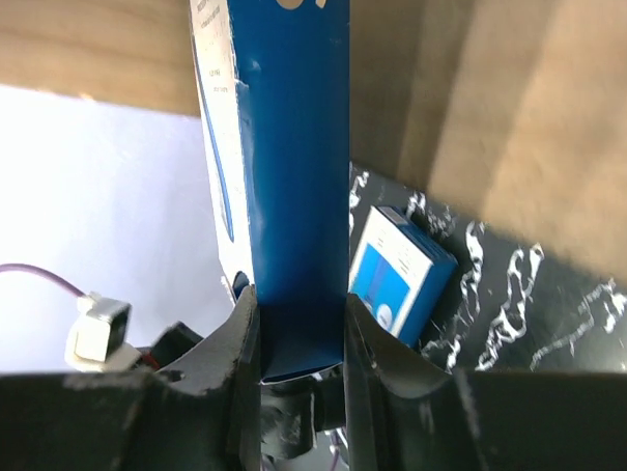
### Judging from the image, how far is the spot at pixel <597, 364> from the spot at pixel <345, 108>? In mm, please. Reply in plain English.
The vector from the spot at pixel <597, 364> to the spot at pixel <345, 108> has a length of 285 mm.

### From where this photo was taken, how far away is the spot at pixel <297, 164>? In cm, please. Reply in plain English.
The z-distance from the camera to the spot at pixel <297, 164> is 11 cm.

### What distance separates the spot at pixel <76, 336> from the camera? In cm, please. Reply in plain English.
The depth of the spot at pixel <76, 336> is 32 cm.

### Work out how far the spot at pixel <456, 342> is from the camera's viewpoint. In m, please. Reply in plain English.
The camera sees the spot at pixel <456, 342> at a depth of 0.39 m.

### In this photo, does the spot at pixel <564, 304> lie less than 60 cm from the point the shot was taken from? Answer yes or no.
Yes.

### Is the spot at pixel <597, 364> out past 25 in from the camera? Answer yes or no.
No.

